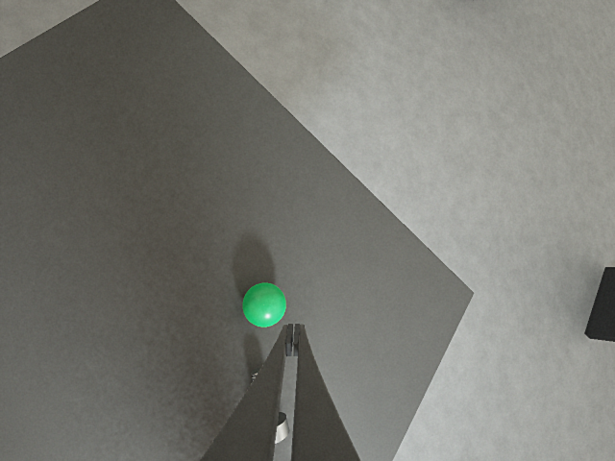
[INFO] shift to point the fingers at the spot at (x=172, y=204): 0.121 m to the left; 0.050 m up
[INFO] hand-cam up/down offset from the gripper axis to the spot at (x=248, y=104): 0.151 m up
[INFO] fingers to the ball seen at (x=264, y=304) forward along the tool axis: 0.108 m
[INFO] the spot at (x=172, y=204) distance along gripper axis: 0.146 m
[INFO] end effector lateral offset to the ball seen at (x=264, y=304): 0.031 m to the left
